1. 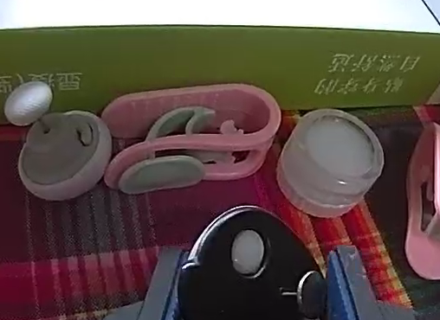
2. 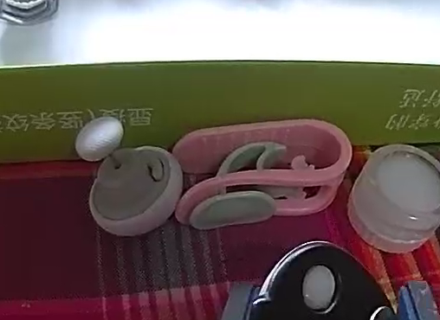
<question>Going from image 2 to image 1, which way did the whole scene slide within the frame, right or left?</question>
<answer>left</answer>
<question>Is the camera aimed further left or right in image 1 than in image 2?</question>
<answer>right</answer>
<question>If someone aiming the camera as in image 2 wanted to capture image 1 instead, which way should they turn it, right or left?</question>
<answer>right</answer>
